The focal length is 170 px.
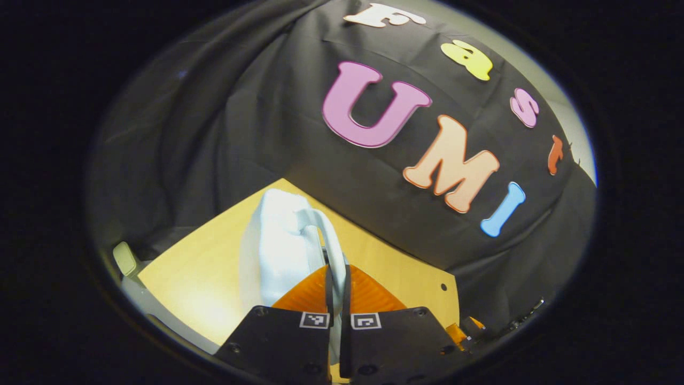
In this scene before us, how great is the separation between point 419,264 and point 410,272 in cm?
9.6

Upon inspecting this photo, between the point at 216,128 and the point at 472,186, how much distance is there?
3.558 feet

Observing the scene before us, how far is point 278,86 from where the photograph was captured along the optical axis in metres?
0.496

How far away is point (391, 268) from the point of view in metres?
0.583

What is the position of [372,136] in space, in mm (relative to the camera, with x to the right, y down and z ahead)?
(98, -216, 508)

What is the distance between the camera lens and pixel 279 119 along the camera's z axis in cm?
57.6

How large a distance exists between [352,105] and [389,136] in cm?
16.5

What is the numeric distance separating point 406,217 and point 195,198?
1.006 m

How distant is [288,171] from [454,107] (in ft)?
2.288

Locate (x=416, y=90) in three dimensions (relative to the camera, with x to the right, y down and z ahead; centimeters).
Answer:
(22.7, -36.5, 39.0)

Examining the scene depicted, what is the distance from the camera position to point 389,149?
519mm

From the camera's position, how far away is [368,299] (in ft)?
0.281

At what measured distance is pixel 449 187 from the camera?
1.679 ft

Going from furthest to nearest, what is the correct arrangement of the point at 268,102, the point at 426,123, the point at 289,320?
the point at 268,102 → the point at 426,123 → the point at 289,320

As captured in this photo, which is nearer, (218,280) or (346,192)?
(218,280)

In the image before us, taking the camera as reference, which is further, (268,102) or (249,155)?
(249,155)

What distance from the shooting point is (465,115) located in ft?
1.268

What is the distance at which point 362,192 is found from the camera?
62.8cm

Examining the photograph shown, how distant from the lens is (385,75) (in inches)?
15.42

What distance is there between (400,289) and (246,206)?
25.06 inches

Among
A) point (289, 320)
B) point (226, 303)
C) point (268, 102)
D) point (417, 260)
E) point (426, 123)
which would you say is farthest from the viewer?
point (417, 260)

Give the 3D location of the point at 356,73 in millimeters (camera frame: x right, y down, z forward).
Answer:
(47, -442, 408)

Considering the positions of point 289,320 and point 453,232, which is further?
point 453,232
